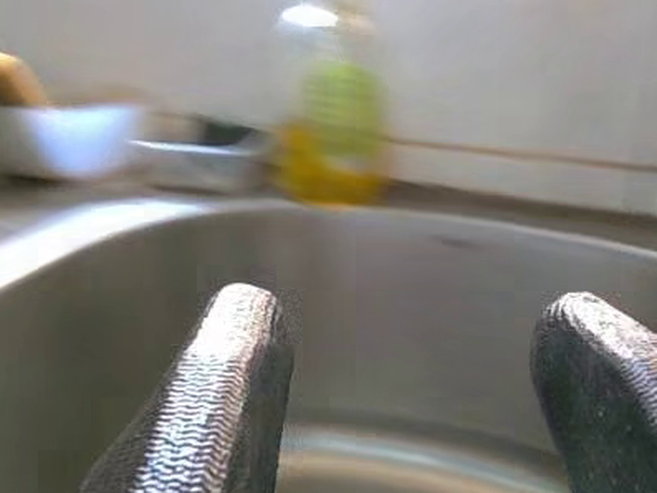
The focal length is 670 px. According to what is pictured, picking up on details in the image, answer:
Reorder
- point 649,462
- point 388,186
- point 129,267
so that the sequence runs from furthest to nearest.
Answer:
point 388,186, point 129,267, point 649,462

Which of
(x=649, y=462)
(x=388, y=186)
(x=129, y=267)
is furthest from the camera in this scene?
(x=388, y=186)

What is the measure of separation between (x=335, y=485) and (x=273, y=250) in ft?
0.577

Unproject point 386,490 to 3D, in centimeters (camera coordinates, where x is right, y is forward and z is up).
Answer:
(4.2, 48.0, -17.7)

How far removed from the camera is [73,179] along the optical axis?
48.5 centimetres

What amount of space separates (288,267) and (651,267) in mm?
237

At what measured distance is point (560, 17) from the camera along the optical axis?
1.459 feet

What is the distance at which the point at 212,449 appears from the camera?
6.2cm

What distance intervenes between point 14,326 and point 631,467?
0.340 m

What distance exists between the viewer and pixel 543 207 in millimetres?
475

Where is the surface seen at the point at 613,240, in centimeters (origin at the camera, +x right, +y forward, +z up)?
(18.5, 42.9, 0.4)

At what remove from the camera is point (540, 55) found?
0.456 m

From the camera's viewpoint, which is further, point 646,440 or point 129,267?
point 129,267

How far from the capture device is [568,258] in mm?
432

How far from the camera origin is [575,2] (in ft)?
1.441

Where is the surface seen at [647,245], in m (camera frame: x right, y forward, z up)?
(0.205, 0.422, 0.000)

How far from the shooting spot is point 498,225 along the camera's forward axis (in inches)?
17.72

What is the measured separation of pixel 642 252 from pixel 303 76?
0.808 feet

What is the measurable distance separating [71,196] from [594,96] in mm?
363

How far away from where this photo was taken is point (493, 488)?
1.549 ft

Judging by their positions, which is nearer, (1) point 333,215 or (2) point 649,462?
(2) point 649,462

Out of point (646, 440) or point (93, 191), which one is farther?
point (93, 191)

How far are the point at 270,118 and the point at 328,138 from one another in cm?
9.3
